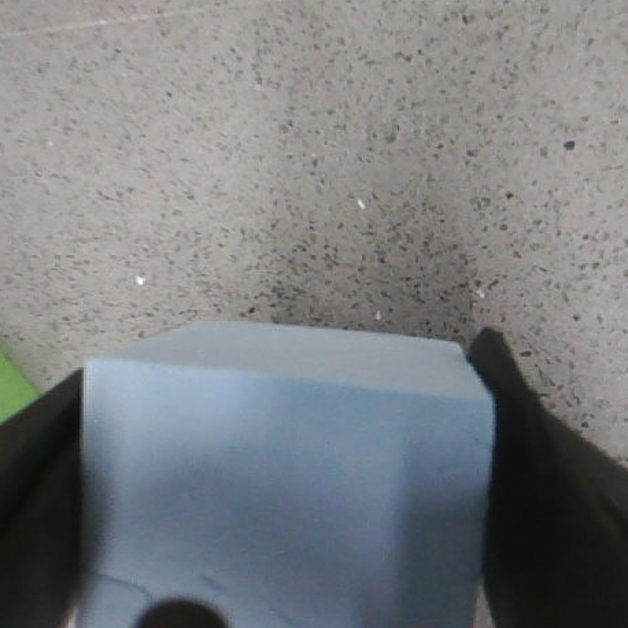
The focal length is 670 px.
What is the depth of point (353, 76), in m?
0.242
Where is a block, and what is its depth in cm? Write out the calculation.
Pixel: (285, 476)
Edge pixels: (84, 475), (488, 475)
Apparent span = 488 - 84 = 404 px
Actual span ≈ 5.5 cm
Depth = focal length · actual span / apparent span = 670 · 5.5 / 404 = 9.1 cm
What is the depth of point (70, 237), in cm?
27.8
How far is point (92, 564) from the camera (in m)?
0.094
